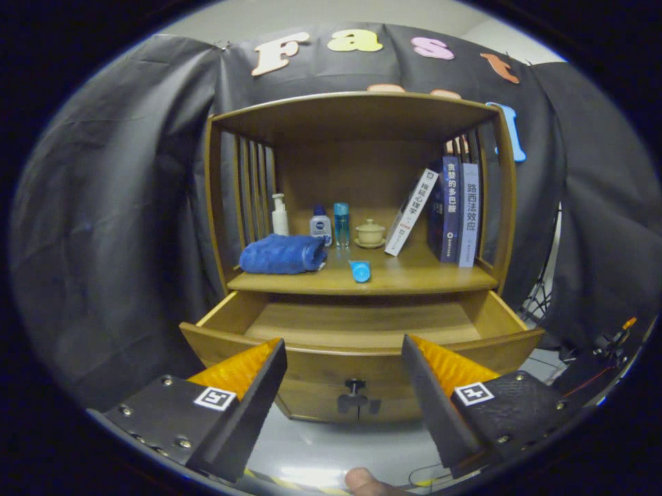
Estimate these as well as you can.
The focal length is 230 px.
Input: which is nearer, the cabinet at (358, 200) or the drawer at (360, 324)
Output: The drawer.
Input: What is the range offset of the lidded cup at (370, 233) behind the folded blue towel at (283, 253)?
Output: Around 14.9 centimetres.
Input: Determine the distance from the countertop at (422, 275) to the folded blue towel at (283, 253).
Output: Around 27.5 centimetres.
